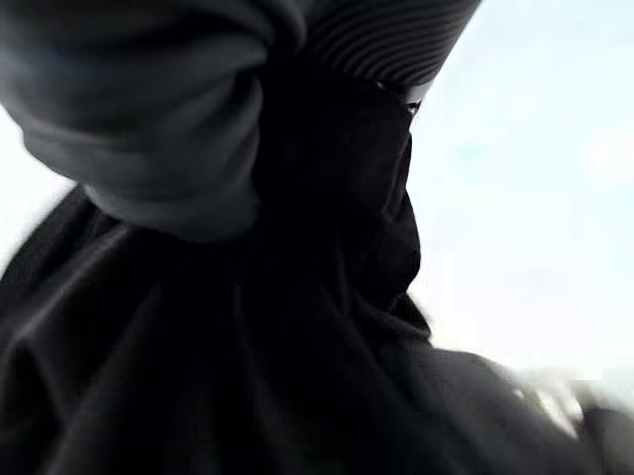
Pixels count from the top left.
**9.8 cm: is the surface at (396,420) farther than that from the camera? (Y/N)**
N

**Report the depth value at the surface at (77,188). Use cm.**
8.2 cm

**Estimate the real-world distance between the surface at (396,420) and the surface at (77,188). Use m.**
0.094 m

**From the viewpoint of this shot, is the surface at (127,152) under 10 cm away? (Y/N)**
Y

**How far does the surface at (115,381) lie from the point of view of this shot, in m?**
0.057 m

